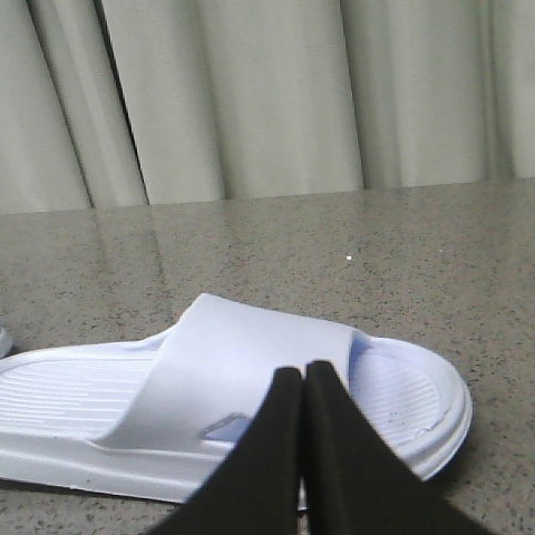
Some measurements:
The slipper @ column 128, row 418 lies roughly 118 millimetres from the fingertips.
